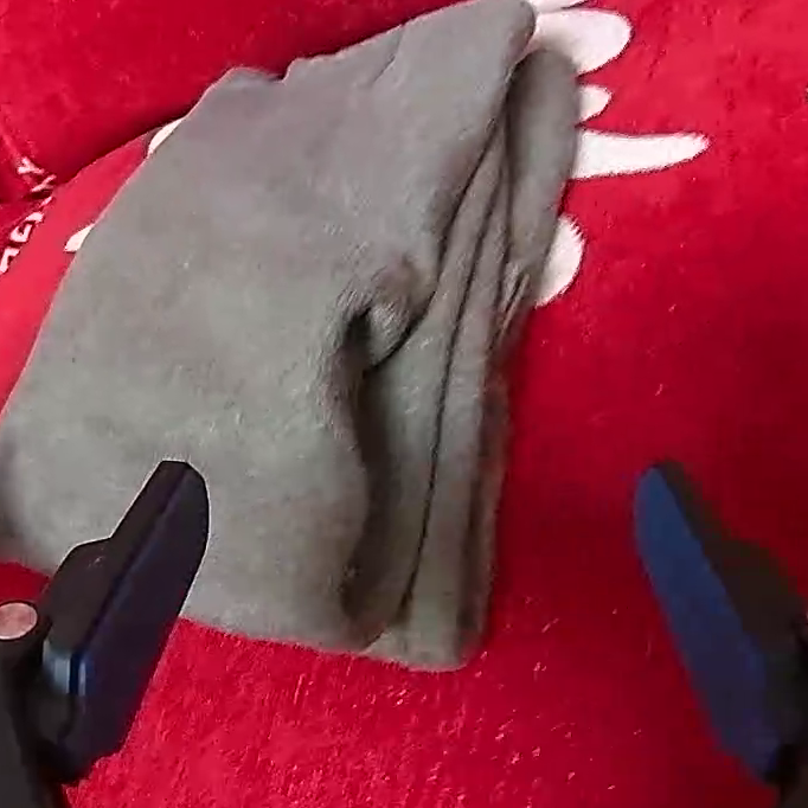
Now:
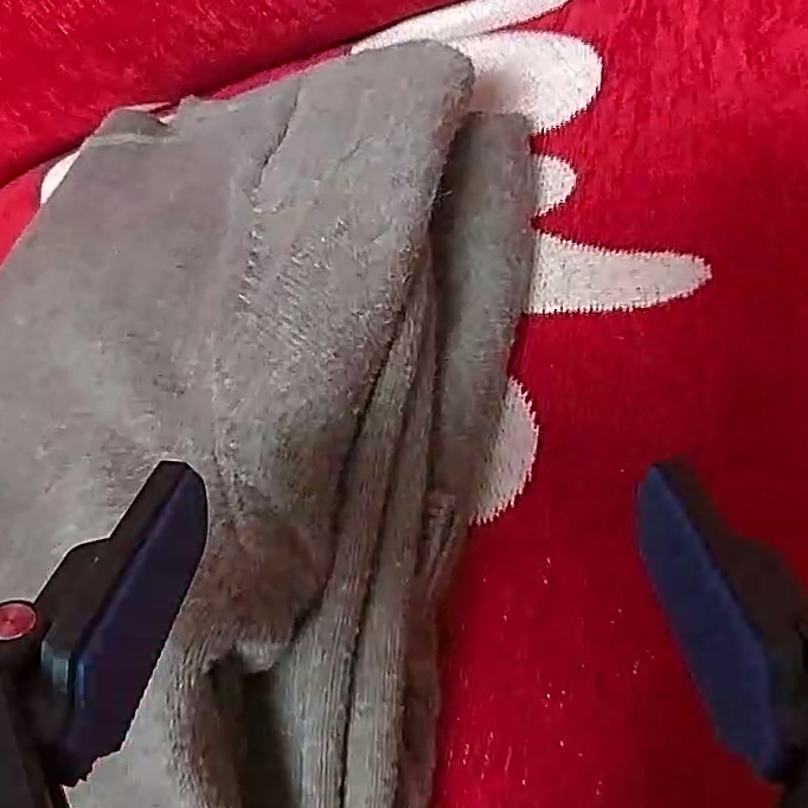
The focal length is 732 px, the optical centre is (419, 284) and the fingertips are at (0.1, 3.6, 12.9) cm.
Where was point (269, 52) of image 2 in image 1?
[369, 24]
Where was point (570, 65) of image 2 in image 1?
[606, 27]
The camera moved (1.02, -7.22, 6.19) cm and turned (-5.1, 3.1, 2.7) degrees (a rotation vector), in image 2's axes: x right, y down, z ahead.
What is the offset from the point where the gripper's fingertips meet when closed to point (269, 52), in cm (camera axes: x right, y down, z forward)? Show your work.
Same point in image 1: (369, 24)
Lens distortion: small
Corrected for the turn = (369, 24) rotated by (5.1, -3.1, -2.7) degrees = (312, -50)
Shift in y = -50 − 52 = -102 px
Pixels from centre = -50 − 284 = -334 px
Depth = (focal length × move down − pixels from centre × move ahead) ÷ shift = (732 × (-7.22) − (-334) × 6.19) ÷ (-102) = (-5285.04 − (-2067.46)) ÷ (-102) = -3217.58 ÷ (-102) = 31.5 cm
Right of the camera ≈ -6.8 cm
Down from the camera ≈ -10.5 cm
Offset = (right, down, depth) − fingertips = (-6.8, -10.5, 31.5) − (0.1, 3.6, 12.9) = (-6.9, -14.1, 18.6) cm
Would the fingertips close on that exact spot? no
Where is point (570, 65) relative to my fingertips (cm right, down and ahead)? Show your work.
Same point in image 1: (606, 27)
Lens distortion: too large to triangulate
Depth ≈ 24.8 cm
Right of the camera ≈ 5.4 cm
Down from the camera ≈ -7.8 cm
Offset = (right, down, depth) − fingertips = (5.4, -7.8, 24.8) − (0.1, 3.6, 12.9) = (5.3, -11.4, 11.9) cm
Would the fingertips close on that exact spot? no
